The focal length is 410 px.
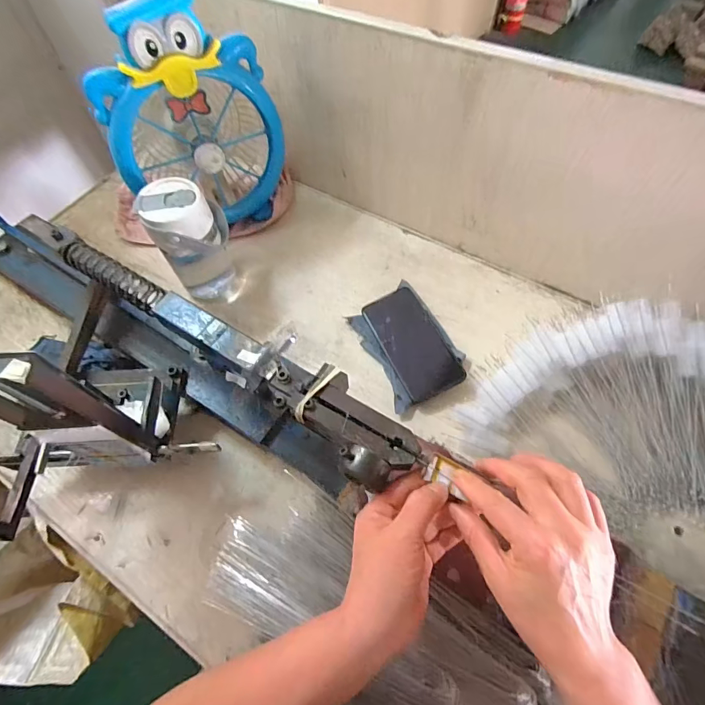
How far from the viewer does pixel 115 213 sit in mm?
684

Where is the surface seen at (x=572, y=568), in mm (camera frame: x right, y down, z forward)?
(133, 131, 247)

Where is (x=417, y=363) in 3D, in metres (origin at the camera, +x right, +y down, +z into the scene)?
(0.084, 0.015, 0.531)

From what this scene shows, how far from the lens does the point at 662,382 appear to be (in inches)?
18.58

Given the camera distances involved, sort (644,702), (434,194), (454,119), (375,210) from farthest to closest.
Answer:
(375,210) > (434,194) > (454,119) > (644,702)

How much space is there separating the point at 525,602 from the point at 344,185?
62.1 cm

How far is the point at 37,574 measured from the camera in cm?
57.8

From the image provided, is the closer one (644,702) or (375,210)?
(644,702)

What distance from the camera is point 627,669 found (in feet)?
0.81

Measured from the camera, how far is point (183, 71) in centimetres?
47.3

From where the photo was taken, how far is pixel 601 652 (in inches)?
9.49

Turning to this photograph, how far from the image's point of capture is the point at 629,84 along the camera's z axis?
1.242 feet

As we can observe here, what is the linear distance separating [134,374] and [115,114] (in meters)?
0.31

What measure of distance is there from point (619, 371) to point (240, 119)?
2.134 ft

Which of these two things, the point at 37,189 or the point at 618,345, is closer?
the point at 618,345

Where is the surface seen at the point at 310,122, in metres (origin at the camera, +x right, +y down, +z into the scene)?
(-0.063, -0.343, 0.604)

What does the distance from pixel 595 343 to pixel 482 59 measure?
1.106ft

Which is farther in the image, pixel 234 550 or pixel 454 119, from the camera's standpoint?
pixel 454 119

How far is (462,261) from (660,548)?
43.2 centimetres

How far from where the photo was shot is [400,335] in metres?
0.55

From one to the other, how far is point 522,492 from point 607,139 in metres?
0.38

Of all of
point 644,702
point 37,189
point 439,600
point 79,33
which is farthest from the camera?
point 37,189

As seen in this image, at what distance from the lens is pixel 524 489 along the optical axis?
283 millimetres
